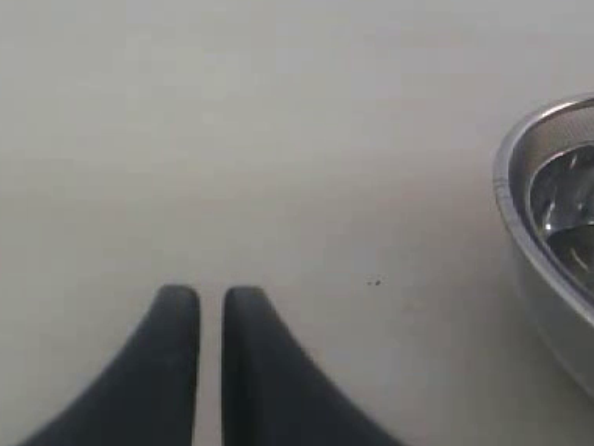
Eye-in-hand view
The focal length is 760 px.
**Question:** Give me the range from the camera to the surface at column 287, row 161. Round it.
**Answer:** 0.47 metres.

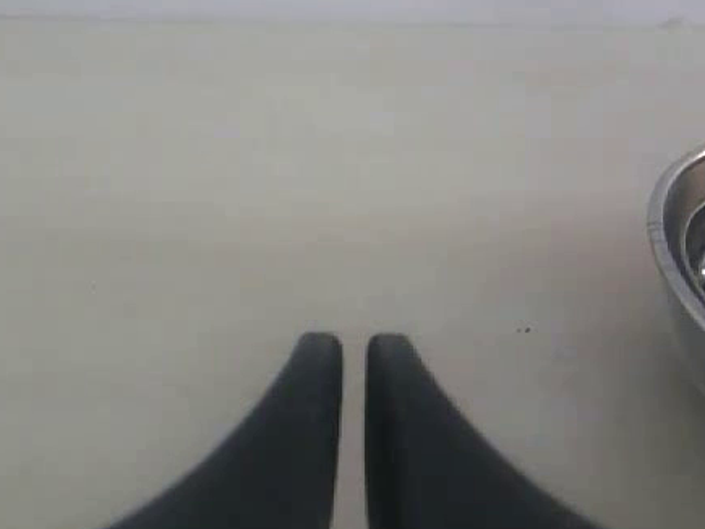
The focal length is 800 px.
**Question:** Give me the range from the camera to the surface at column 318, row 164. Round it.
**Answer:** 0.49 metres.

